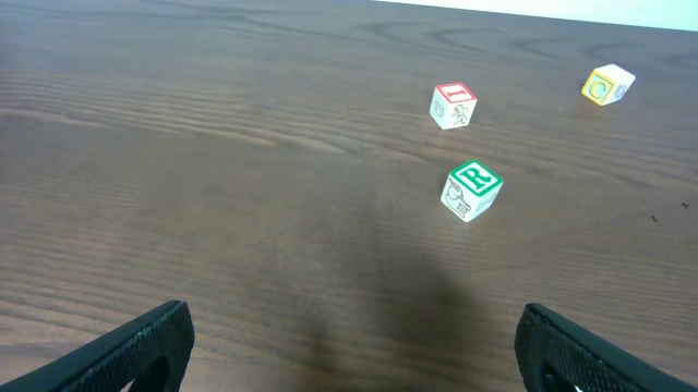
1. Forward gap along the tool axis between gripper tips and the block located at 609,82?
About 314 millimetres.
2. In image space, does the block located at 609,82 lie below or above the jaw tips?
Above.
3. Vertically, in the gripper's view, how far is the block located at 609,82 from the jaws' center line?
Up by 18 millimetres.
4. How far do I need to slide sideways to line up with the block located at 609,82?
Right by 270 millimetres.
